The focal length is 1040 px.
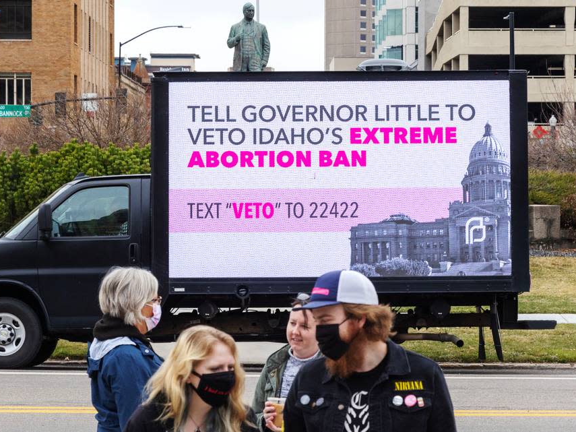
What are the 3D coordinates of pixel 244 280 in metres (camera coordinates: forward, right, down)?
(11.64, -0.49, 0.72)

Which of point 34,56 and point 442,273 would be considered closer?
point 442,273

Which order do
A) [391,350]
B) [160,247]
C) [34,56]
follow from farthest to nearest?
1. [34,56]
2. [160,247]
3. [391,350]

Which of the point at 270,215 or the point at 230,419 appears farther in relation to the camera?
the point at 270,215

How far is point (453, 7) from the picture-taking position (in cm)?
7434

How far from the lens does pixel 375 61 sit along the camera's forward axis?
13.3m

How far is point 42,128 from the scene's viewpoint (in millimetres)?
33053

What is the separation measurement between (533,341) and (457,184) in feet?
13.2

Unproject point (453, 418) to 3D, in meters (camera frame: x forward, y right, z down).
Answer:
(3.77, 0.60, 0.73)

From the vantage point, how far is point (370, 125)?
38.0 ft

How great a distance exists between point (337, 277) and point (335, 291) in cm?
8

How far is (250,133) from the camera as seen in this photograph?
11.6m

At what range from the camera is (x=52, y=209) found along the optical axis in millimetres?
11953

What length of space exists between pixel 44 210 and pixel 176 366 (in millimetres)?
8048

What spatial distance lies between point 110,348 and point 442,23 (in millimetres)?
77606

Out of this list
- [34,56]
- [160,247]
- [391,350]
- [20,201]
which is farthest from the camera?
[34,56]

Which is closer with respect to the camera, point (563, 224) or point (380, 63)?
point (380, 63)

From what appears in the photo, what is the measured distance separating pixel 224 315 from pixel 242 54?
6242mm

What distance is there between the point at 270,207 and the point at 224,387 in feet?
25.2

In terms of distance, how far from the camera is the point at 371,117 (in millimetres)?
11613

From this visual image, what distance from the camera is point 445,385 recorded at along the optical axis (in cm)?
383

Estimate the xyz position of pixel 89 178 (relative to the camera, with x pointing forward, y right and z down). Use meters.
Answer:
(12.20, -2.35, -0.45)

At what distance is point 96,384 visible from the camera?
16.7 feet
